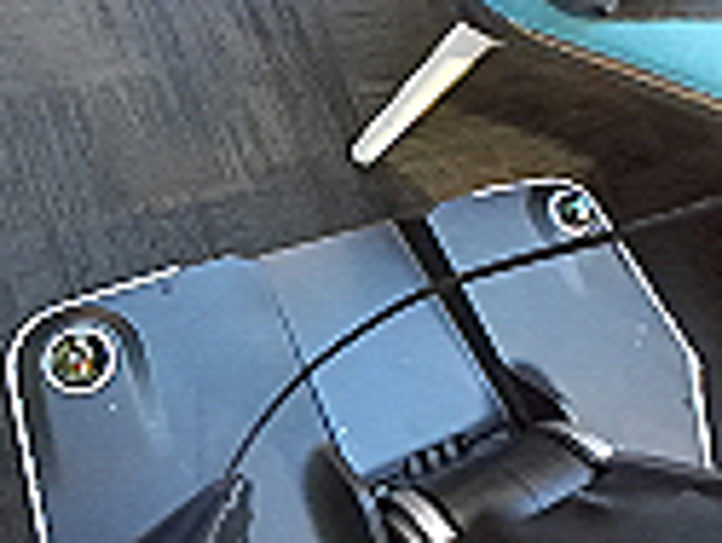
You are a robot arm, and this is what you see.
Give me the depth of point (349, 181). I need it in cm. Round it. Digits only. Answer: 89
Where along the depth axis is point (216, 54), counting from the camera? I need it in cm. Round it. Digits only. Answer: 86
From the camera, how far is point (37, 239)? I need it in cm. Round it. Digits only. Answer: 67
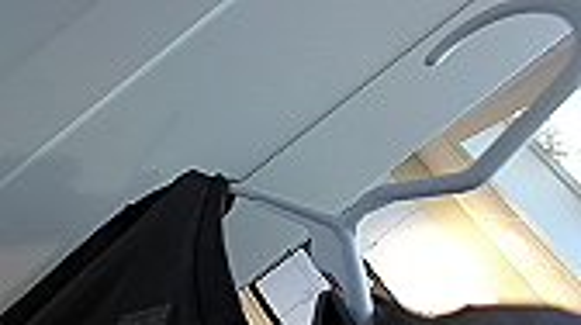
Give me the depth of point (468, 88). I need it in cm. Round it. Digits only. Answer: 37
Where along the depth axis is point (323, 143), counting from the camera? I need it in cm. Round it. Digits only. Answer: 36
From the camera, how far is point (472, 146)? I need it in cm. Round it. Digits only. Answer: 283
